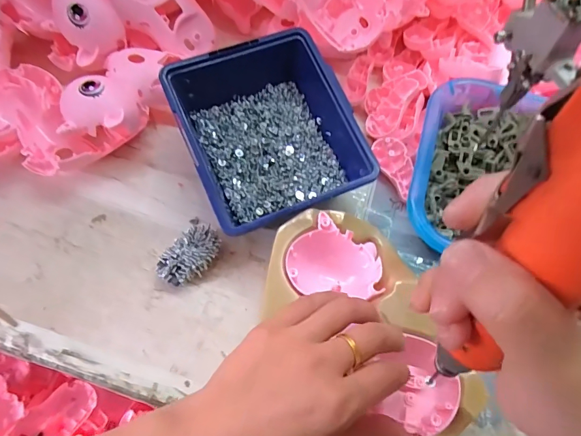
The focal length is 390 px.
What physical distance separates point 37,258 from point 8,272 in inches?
0.95

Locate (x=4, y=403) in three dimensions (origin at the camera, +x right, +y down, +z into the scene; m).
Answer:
(-0.413, 0.267, 0.571)

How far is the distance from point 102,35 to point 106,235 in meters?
0.193

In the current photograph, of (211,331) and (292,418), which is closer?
(292,418)

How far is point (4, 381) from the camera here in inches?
23.67

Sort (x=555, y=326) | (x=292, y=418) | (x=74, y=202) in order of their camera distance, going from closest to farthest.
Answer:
(x=555, y=326)
(x=292, y=418)
(x=74, y=202)

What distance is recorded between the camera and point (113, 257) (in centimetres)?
35.1

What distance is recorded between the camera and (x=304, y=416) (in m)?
0.201

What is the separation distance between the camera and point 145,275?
1.129 feet

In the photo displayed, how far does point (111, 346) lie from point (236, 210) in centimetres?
15.0

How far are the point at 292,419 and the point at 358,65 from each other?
0.363 meters

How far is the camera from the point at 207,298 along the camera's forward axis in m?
0.337

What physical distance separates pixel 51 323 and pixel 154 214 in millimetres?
121

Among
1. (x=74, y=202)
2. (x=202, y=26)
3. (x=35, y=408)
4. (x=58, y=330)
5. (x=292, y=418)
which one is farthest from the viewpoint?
(x=35, y=408)

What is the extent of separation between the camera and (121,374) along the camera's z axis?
1.012ft

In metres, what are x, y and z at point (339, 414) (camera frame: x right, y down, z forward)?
(0.025, 0.100, 0.202)

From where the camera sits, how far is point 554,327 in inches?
4.79

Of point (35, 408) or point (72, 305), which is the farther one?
point (35, 408)

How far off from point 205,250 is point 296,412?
0.167 metres

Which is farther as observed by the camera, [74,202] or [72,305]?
[74,202]

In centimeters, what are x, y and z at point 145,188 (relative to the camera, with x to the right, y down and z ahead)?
(-13.8, -2.8, 37.6)

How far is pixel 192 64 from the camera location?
1.137ft

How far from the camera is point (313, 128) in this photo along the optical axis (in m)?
0.385
